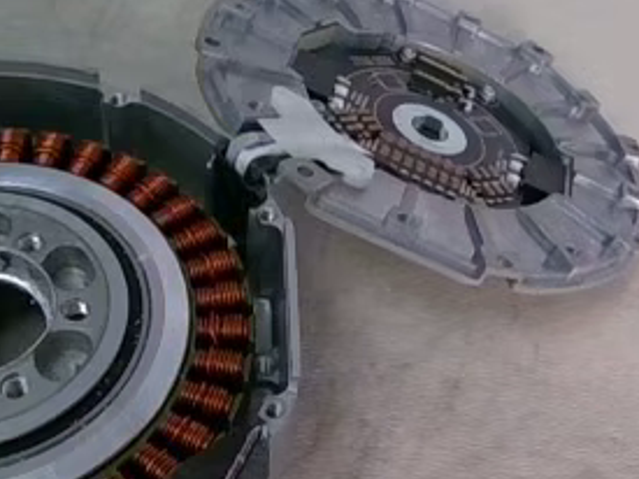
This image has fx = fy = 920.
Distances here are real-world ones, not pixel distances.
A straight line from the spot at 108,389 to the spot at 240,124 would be 1.9 inches long.
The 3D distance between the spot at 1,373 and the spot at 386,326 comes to 2.7 inches.
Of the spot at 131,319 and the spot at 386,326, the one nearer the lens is the spot at 131,319.
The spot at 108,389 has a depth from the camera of 4.7 inches.
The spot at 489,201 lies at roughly 6.4 inches from the camera.
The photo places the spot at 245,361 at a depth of 5.0 inches.
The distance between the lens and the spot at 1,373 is 4.6 inches.
